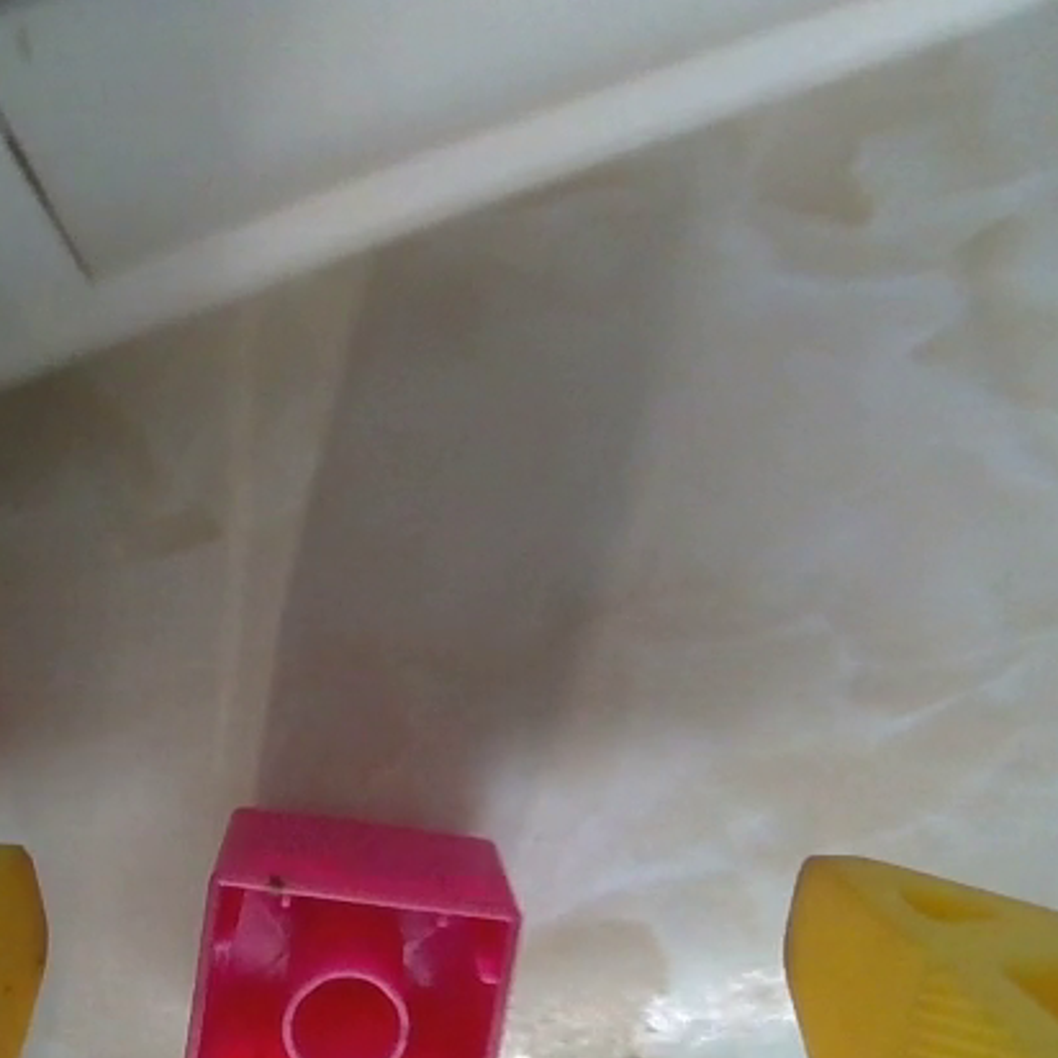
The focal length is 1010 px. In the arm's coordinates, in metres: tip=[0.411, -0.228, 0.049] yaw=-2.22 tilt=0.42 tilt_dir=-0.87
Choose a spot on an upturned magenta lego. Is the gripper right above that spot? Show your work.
Upturned magenta lego: pixel (347, 984)
Going straight down, the gripper lands at: (400, 843)
Gap right in the picture ≈ -0.006 m
Gap up in the picture ≈ -0.016 m
Picture right, in the arm's axes = (cos(yaw), sin(yaw)) = (cos(-2.22), sin(-2.22)) = (-0.605, -0.797)
Picture up, in the arm's axes = (-sin(yaw), cos(yaw)) = (0.797, -0.605)
Move = gap right * picture right + gap up * picture up = -0.006 * (-0.605, -0.797) + (-0.016) * (0.797, -0.605) = (-0.009, 0.014) m
Target = tip + move = (0.411, -0.228) + (-0.009, 0.014) = (0.402, -0.214) m
Distance to move = sqrt((-0.009)^2 + 0.014^2) = 0.017 m
Lined up (within 0.02 m)? 0.017 < 0.02, so yes
